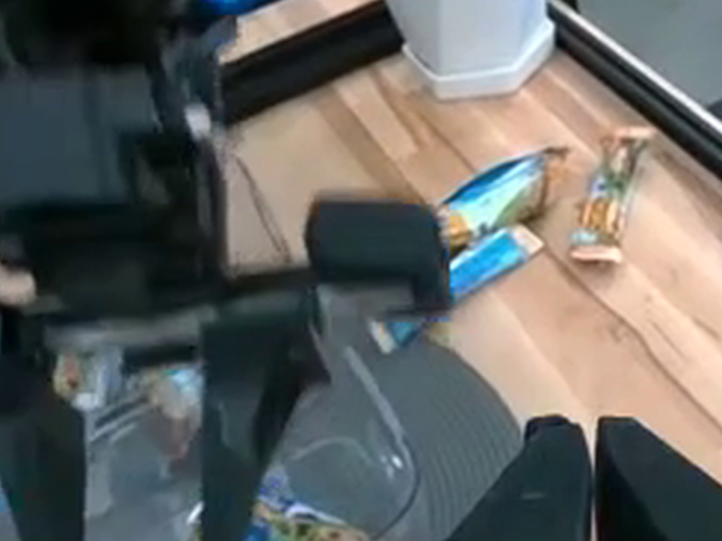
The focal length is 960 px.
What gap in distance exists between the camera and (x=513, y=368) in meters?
0.60

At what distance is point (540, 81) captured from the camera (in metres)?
0.81

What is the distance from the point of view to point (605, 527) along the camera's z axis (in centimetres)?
9.1

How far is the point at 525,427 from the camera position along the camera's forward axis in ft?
1.84

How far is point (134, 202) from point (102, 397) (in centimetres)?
41.0

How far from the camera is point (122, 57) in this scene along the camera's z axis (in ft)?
1.02

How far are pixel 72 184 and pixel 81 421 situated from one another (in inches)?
3.64

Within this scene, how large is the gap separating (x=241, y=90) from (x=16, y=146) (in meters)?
0.66

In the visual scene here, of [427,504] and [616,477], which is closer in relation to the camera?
[616,477]

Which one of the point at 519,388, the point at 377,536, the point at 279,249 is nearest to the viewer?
the point at 377,536

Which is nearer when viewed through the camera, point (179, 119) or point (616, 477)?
point (616, 477)

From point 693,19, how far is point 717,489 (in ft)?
8.01

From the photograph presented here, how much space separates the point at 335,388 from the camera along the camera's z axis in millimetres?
625

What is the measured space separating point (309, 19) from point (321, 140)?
20.1cm

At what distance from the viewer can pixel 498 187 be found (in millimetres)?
662

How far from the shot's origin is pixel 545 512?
0.08m

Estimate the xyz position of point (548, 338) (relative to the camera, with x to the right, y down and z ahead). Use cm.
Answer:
(12.1, 4.3, 60.6)

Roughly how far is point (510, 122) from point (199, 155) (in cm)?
51.3

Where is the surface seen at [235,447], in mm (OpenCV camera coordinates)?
(-34, 50, 278)

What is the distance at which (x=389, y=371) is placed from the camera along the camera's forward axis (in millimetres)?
625

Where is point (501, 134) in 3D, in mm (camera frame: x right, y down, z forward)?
(114, -109, 772)

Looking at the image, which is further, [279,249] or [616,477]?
[279,249]

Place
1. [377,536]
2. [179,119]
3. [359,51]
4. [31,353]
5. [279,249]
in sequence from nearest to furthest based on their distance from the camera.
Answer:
[179,119], [31,353], [377,536], [279,249], [359,51]
